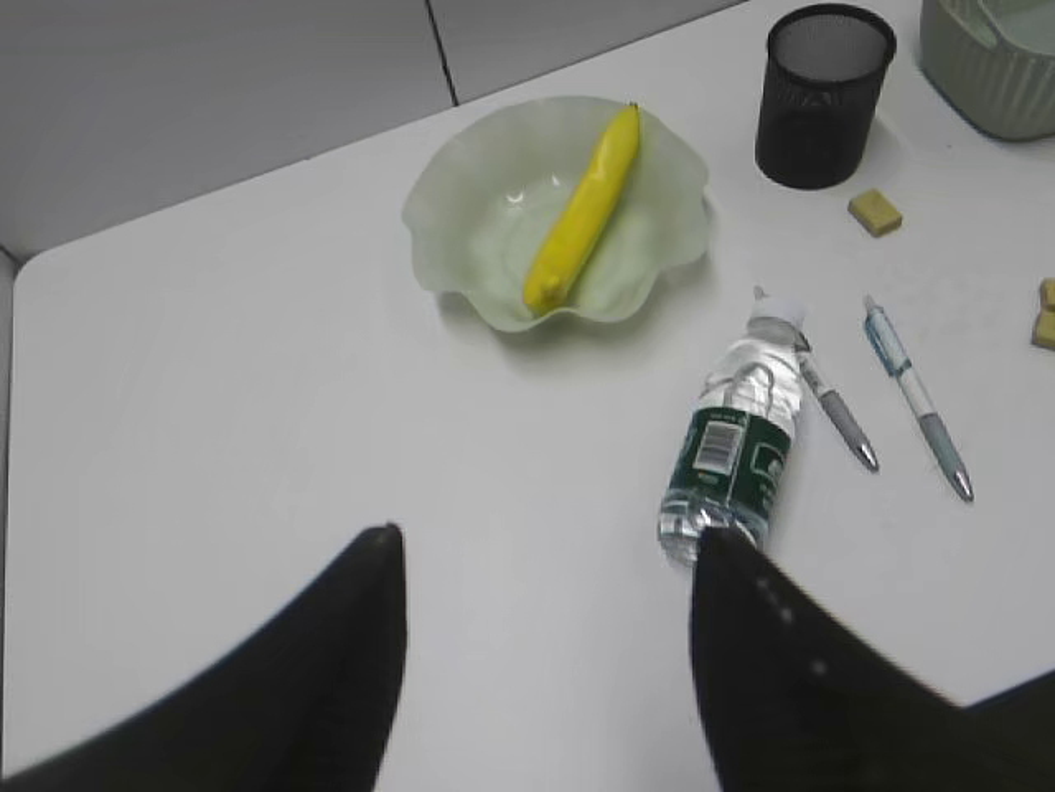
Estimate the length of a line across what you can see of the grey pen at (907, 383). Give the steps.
Real size ≈ 14.5 cm
Edges: (863, 301), (971, 499)
Size in the image = √((971 - 863)² + (499 - 301)²) = 226 px
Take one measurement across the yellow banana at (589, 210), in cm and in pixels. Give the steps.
Real size ≈ 3.0 cm
Edges: (571, 200), (607, 220)
Size in the image = √((607 - 571)² + (220 - 200)²) = 41 px
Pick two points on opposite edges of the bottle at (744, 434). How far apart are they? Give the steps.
Real size ≈ 5.6 cm
Edges: (693, 417), (789, 449)
Size in the image = √((789 - 693)² + (449 - 417)²) = 101 px
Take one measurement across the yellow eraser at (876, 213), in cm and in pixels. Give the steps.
Real size ≈ 3.5 cm
Edges: (858, 195), (893, 230)
Size in the image = √((893 - 858)² + (230 - 195)²) = 49 px
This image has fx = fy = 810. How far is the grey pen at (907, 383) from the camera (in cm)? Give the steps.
Distance from the camera = focal length × real size / size in the image = 810 × 14.5 / 226 = 52.0 cm
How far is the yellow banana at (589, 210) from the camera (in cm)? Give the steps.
Distance from the camera = focal length × real size / size in the image = 810 × 3.0 / 41 = 59.3 cm
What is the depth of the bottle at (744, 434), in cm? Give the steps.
Distance from the camera = focal length × real size / size in the image = 810 × 5.6 / 101 = 44.9 cm
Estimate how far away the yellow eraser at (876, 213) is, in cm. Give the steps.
Distance from the camera = focal length × real size / size in the image = 810 × 3.5 / 49 = 57.9 cm
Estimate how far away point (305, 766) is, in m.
0.074
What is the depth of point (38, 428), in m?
0.595
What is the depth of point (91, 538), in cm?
54.1
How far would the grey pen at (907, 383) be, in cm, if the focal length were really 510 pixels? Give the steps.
Distance from the camera = focal length × real size / size in the image = 510 × 14.5 / 226 = 32.7 cm
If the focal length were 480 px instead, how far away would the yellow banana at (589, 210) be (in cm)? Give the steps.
Distance from the camera = focal length × real size / size in the image = 480 × 3.0 / 41 = 35.1 cm
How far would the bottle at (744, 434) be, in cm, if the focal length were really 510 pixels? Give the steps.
Distance from the camera = focal length × real size / size in the image = 510 × 5.6 / 101 = 28.3 cm
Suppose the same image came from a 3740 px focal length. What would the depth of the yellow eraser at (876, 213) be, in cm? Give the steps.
Distance from the camera = focal length × real size / size in the image = 3740 × 3.5 / 49 = 267.1 cm
